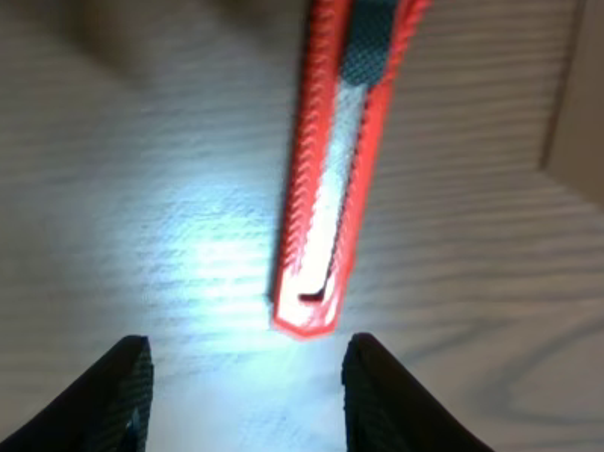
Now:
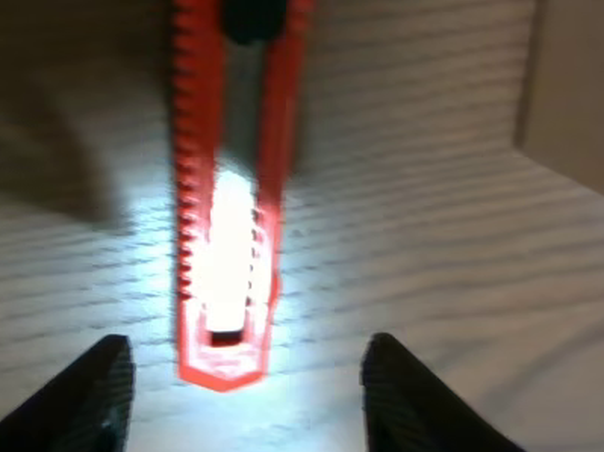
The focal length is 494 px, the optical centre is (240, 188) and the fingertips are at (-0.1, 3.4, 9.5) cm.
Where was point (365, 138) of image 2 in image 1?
[424, 155]
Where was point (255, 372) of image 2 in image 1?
[326, 326]
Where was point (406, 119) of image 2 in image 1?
[456, 143]
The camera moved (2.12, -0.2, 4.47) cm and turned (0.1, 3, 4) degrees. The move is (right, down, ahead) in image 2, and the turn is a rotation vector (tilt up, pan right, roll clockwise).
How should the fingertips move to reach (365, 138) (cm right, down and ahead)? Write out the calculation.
In image 1: (424, 155)
Lens distortion: small, but the shift is too small to rely on once the turn is undone
Depth by eye ≈ 12.0 cm
Right of the camera = (x - centre x) × depth / focal length = (365 - 240) × 12.0 / 494 = 3.0 cm
Down from the camera = (y - centre y) × depth / focal length = (138 - 188) × 12.0 / 494 = -1.2 cm
Offset = (right, down, depth) - fingertips = (3.0, -1.2, 12.0) - (-0.1, 3.4, 9.5) = (3.1, -4.6, 2.5) cm
Between the fingers? no
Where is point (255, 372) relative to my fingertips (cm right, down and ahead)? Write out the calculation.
In image 1: (326, 326)
Lens distortion: small
With the camera's turn undone = (326, 326) rotated by (-0.1, -3, -4) degrees = (309, 320)
Parallax in x = 309 - 255 = 54 px
Pixels from centre = 309 - 240 = 69 px
Depth = (focal length × move right - pixels from centre × move ahead) / parallax = (494 × 2.12 - 69 × 4.47) / 54 = (1047.28 - 308.43) / 54 = 738.85 / 54 = 13.7 cm
Right of the camera = (x - centre x) × depth / focal length = (255 - 240) × 13.7 / 494 = 0.4 cm
Down from the camera = (y - centre y) × depth / focal length = (372 - 188) × 13.7 / 494 = 5.1 cm
Offset = (right, down, depth) - fingertips = (0.4, 5.1, 13.7) - (-0.1, 3.4, 9.5) = (0.5, 1.7, 4.2) cm
Between the fingers? no
